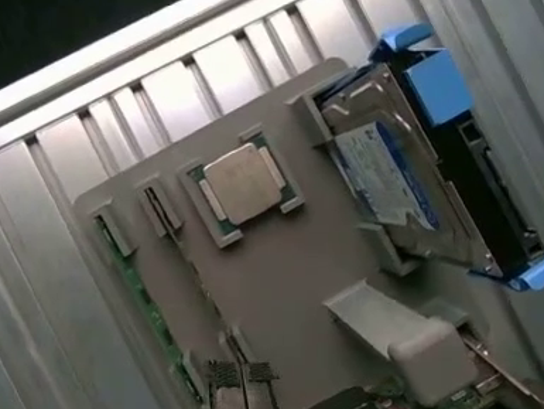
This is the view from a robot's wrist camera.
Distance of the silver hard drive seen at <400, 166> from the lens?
272 mm

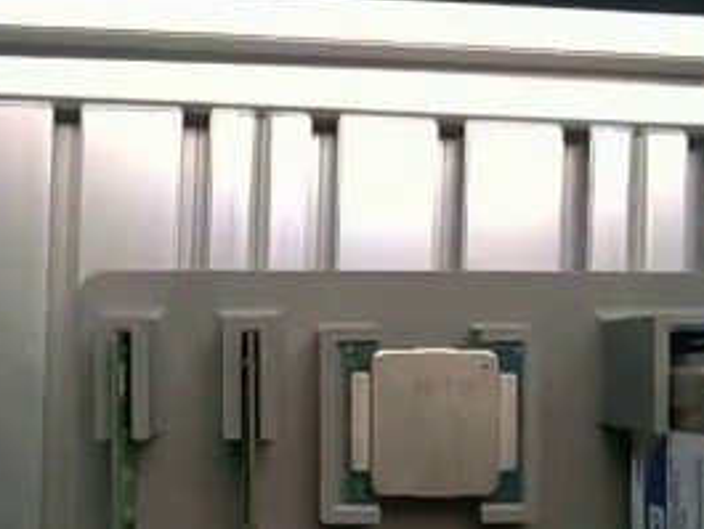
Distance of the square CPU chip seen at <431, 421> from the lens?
305 mm

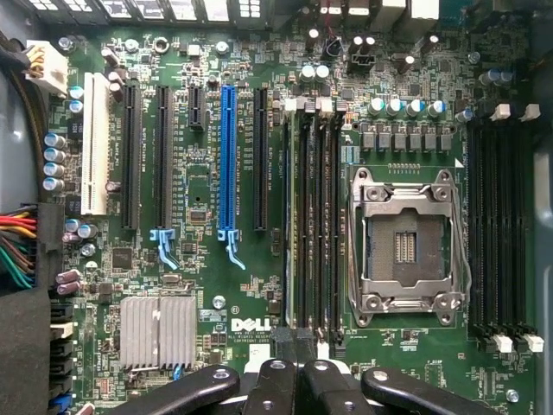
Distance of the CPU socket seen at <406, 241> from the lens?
225 mm

